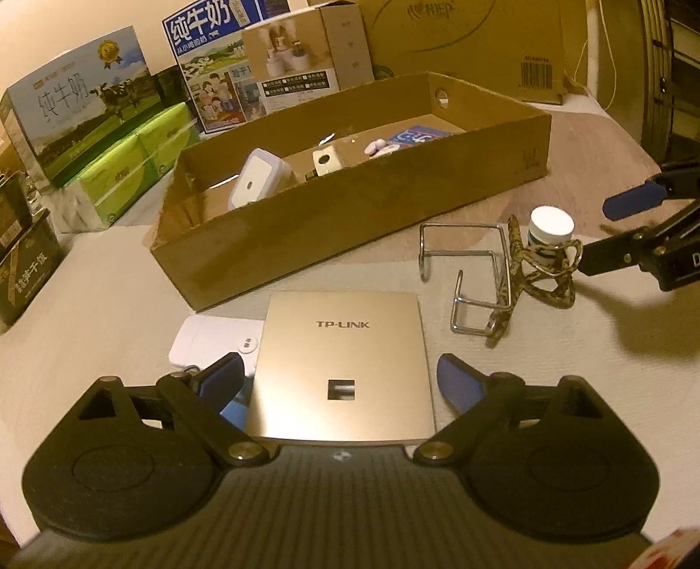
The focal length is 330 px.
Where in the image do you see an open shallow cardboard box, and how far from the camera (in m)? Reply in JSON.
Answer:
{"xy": [350, 210], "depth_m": 0.214}

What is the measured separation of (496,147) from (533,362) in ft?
0.535

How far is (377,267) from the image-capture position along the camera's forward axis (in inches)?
8.72

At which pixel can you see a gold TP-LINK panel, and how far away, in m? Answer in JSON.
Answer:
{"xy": [341, 350], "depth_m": 0.161}

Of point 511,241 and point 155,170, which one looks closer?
point 511,241

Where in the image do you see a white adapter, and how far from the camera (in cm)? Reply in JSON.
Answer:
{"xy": [254, 184], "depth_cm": 25.9}

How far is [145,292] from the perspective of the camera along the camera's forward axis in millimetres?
262

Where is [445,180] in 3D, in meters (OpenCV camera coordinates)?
(0.076, -0.071, 0.223)

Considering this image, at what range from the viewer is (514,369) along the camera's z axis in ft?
0.491

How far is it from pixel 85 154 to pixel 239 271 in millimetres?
423

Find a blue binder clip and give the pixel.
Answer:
(234,412)

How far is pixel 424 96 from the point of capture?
38.4 centimetres

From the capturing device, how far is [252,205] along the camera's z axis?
0.619 ft

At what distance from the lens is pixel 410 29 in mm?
385

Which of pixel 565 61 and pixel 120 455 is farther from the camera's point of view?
pixel 565 61

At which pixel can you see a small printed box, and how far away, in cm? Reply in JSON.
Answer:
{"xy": [298, 57], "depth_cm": 35.7}

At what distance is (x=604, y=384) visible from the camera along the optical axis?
0.126 metres

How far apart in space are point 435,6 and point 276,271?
1.487 ft

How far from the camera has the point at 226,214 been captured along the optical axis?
186 mm

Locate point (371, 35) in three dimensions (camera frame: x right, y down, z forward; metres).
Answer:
(0.047, -0.384, 0.413)

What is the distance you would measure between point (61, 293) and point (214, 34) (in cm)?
47.8

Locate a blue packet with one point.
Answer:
[420, 134]

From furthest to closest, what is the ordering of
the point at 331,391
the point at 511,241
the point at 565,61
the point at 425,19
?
the point at 565,61, the point at 425,19, the point at 511,241, the point at 331,391
